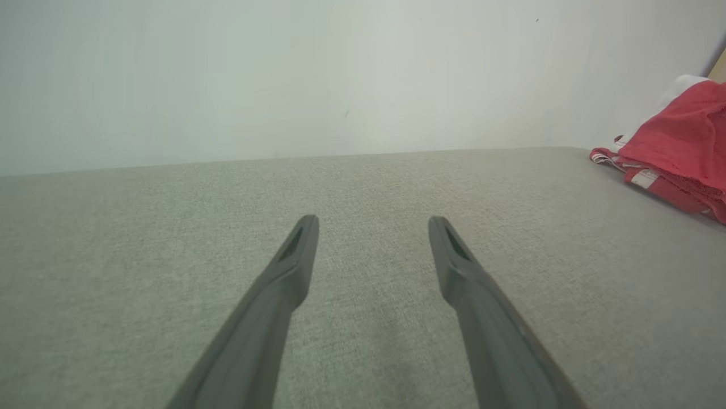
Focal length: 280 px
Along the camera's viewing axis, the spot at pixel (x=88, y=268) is 134 millimeters out.
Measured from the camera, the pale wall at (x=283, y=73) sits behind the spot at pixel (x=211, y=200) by 213 millimeters.
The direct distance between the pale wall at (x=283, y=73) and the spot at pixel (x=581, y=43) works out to 690 millimeters.
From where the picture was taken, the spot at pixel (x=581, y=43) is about 607 millimeters away.
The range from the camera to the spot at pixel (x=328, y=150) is 505 millimeters.
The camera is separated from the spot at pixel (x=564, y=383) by 53 millimeters.
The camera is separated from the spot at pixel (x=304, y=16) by 383 millimeters.
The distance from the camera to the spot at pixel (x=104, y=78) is 331 millimeters.
